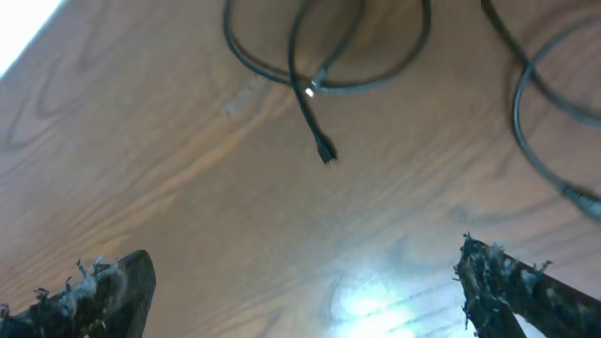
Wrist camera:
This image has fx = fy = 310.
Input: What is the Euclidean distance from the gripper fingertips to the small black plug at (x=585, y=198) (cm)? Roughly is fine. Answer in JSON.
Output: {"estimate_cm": 29}
